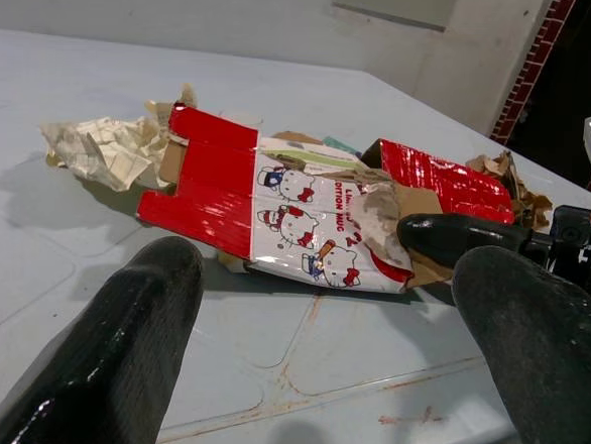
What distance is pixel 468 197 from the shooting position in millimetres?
290

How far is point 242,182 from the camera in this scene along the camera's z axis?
241mm

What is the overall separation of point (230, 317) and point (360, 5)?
83.1 centimetres

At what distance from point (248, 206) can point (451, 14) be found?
87.6 centimetres

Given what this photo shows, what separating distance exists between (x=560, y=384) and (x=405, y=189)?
21.2 cm

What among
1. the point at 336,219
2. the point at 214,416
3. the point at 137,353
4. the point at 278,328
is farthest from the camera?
the point at 336,219

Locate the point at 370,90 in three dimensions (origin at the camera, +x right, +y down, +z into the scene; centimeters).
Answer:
(14.3, -24.9, 77.3)

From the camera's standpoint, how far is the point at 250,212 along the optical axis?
22.9 cm

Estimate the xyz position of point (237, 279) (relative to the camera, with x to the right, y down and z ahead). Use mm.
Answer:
(-31, 31, 220)

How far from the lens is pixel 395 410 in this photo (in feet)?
0.55

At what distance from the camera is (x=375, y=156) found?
0.999ft

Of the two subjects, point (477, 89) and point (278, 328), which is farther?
point (477, 89)

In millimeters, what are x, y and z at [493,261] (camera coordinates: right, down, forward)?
(44, 9, 89)

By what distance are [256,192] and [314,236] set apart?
0.04 m

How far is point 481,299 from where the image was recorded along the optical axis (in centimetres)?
9.0

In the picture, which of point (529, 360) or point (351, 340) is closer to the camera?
point (529, 360)

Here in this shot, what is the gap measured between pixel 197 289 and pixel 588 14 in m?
1.32

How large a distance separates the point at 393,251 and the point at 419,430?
99mm

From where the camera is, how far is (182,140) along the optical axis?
24.3cm

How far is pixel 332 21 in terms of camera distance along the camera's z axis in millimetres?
846

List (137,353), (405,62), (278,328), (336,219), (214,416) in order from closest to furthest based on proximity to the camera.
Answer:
(137,353)
(214,416)
(278,328)
(336,219)
(405,62)

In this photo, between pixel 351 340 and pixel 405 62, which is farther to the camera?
pixel 405 62

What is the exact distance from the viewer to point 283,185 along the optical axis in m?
0.25
